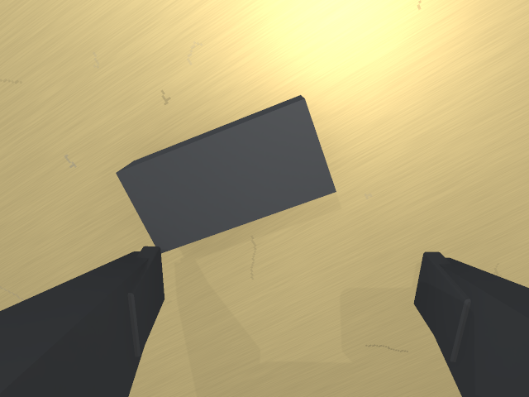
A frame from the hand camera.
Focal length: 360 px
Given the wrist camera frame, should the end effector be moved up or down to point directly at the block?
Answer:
up
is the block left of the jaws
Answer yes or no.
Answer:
yes
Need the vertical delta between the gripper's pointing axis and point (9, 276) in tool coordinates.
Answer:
down: 1.2cm
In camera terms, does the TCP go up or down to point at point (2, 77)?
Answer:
up
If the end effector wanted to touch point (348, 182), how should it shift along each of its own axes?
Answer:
right: 2.0cm, up: 2.5cm, forward: 1.7cm
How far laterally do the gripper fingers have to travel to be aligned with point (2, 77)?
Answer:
left: 8.9cm
